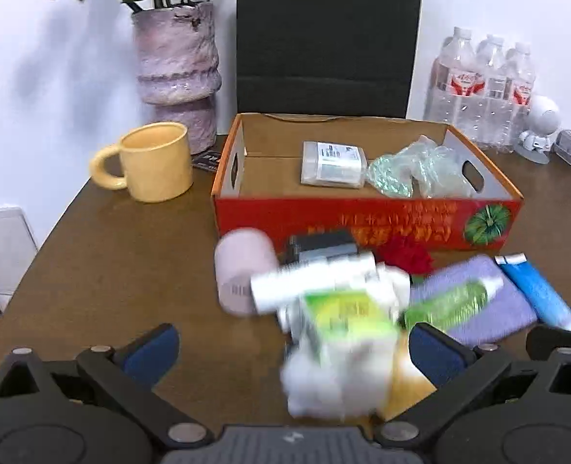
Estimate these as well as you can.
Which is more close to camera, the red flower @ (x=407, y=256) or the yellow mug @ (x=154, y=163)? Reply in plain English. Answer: Looking at the red flower @ (x=407, y=256) and the yellow mug @ (x=154, y=163), what sits nearer the lens is the red flower.
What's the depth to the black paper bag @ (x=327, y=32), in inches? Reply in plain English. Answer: The range from the camera to the black paper bag @ (x=327, y=32) is 17 in.
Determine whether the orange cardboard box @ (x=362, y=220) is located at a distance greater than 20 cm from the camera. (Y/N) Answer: Y
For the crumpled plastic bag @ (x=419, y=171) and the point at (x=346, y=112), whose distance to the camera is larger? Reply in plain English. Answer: Depth comparison of the crumpled plastic bag @ (x=419, y=171) and the point at (x=346, y=112): the farther is the point at (x=346, y=112).
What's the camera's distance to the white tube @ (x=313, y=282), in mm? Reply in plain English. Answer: From where the picture was taken, the white tube @ (x=313, y=282) is about 266 mm away.
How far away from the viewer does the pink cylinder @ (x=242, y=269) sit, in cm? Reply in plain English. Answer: The pink cylinder @ (x=242, y=269) appears at a camera distance of 28 cm.
